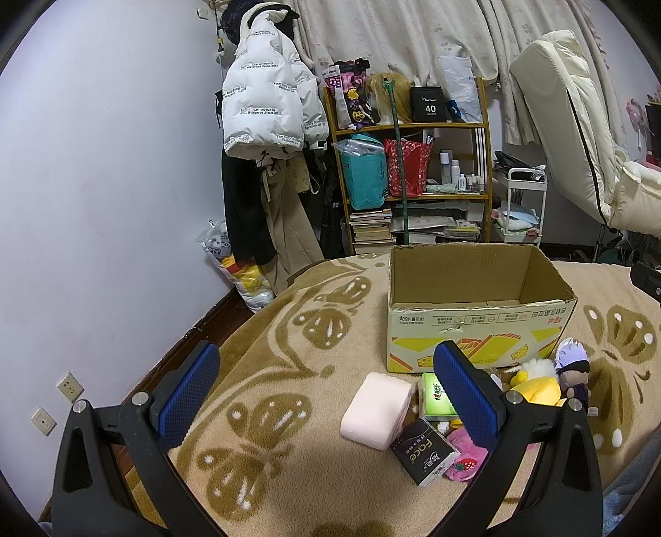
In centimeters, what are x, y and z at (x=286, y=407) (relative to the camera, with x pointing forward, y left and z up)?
(30.0, 5.3, -18.2)

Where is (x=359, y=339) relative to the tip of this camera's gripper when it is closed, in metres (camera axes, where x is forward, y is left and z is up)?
(0.249, -0.050, -0.072)

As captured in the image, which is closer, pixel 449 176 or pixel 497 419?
pixel 497 419

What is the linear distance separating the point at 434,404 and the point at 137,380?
1.087m

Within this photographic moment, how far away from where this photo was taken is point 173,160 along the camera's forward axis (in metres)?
0.895

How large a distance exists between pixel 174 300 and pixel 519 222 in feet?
4.967

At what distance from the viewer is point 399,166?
954 millimetres

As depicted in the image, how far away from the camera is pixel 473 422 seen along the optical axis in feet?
0.208

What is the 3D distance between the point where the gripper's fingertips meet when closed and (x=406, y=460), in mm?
175

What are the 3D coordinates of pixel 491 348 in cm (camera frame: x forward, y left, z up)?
(24.8, -19.6, -9.4)

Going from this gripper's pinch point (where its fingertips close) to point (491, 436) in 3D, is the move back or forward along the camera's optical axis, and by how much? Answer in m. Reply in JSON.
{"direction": "back", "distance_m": 0.079}

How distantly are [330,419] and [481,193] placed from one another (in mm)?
1122

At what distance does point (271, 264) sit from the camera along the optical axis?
3.778 feet

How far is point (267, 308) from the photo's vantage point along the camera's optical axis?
54.1 cm

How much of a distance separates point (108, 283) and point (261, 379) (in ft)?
2.609

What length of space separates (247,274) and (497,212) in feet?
3.809

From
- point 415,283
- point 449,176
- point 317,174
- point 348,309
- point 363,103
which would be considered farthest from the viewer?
point 317,174

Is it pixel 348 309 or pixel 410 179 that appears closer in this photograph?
pixel 348 309

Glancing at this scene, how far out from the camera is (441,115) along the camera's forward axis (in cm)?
85.7

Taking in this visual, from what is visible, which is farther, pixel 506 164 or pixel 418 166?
pixel 418 166

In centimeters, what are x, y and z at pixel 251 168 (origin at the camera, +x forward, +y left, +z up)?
(95.0, 30.7, 41.3)

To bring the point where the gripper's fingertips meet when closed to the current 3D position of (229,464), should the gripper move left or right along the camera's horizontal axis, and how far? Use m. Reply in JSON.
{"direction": "left", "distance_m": 0.116}

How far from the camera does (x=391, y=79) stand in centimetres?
85.0

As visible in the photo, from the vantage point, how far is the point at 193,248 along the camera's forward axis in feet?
3.436

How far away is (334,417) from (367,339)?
138mm

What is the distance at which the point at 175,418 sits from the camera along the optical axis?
60mm

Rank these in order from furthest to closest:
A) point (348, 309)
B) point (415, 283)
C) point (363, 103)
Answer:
point (363, 103) > point (348, 309) > point (415, 283)
